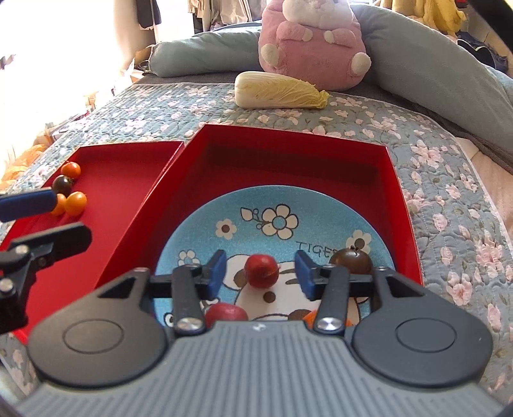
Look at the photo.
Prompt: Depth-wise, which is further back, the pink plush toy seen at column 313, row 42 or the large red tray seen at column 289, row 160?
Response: the pink plush toy

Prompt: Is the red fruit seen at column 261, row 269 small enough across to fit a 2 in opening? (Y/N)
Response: Y

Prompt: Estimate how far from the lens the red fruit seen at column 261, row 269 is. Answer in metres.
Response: 0.174 m

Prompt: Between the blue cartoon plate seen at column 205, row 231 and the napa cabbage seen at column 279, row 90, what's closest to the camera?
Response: the blue cartoon plate

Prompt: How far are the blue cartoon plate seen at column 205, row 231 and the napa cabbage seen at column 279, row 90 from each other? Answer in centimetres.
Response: 34.9 cm

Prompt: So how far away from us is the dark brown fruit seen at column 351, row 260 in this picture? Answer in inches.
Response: 7.2 in

